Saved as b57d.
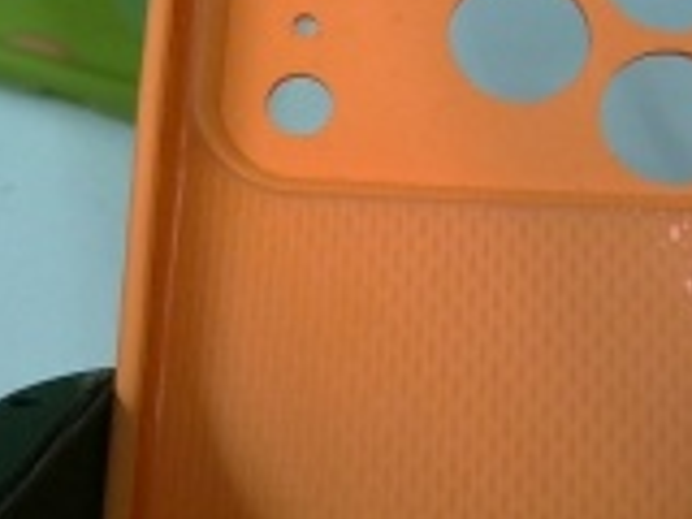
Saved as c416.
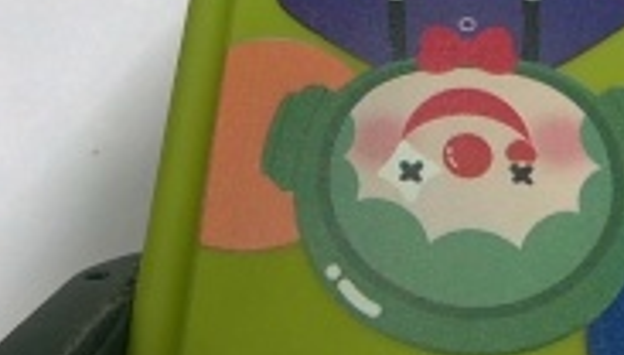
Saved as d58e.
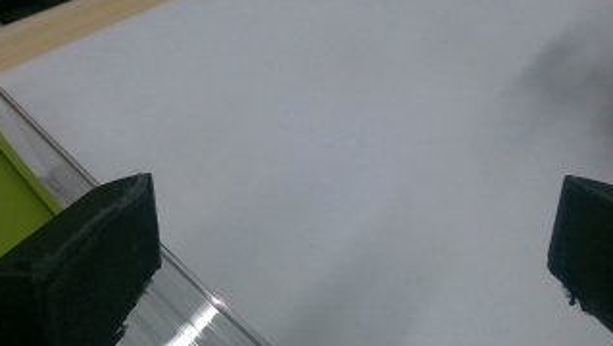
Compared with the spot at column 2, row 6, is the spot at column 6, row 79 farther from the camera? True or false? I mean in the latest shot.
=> False
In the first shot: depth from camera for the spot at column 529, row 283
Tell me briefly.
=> Close to 3.6 in.
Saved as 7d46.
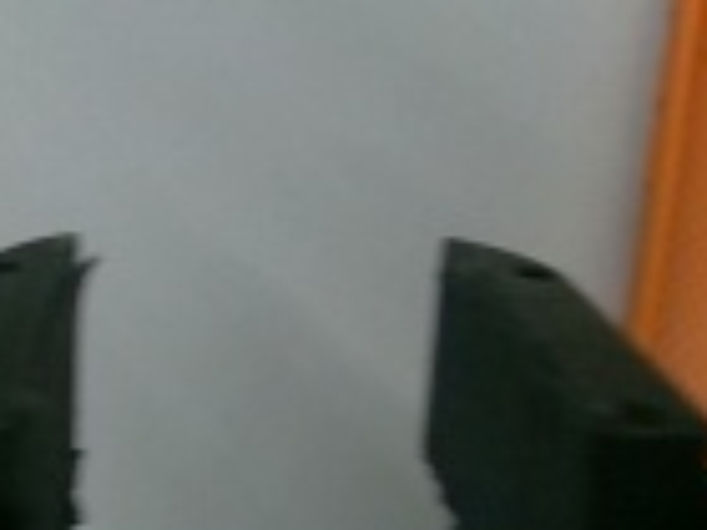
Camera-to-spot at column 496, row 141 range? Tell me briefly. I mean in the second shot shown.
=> Approximately 3.2 in.
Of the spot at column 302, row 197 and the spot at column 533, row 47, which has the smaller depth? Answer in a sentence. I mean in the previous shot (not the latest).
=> The spot at column 302, row 197 is closer to the camera.
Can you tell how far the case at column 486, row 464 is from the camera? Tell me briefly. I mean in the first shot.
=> Maybe 3.5 in.
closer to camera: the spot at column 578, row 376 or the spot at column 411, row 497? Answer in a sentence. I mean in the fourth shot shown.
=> I'd say the spot at column 578, row 376.
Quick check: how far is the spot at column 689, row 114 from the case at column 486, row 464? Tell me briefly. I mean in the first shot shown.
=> About 4.9 in.
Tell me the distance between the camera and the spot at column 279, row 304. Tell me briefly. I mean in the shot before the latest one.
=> Close to 8.7 in.
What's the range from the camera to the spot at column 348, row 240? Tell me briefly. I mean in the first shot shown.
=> Roughly 3.7 in.
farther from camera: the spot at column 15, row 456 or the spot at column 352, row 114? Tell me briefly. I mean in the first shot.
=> The spot at column 352, row 114, I'd say.
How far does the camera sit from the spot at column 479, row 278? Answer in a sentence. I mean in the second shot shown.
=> I'd estimate 2.9 in.
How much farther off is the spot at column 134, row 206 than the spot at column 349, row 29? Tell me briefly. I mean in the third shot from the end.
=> Estimated 3.8 in.
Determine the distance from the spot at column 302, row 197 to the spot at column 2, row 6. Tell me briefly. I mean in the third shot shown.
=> approx 73.1 in
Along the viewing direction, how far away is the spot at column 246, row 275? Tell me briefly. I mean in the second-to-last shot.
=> Depth: 9.0 in.
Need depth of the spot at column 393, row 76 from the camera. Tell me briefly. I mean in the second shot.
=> Around 3.4 in.
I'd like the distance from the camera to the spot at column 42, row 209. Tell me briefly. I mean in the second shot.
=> Looks like 7.4 in.
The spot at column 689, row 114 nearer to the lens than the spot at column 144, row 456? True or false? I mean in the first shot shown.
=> False
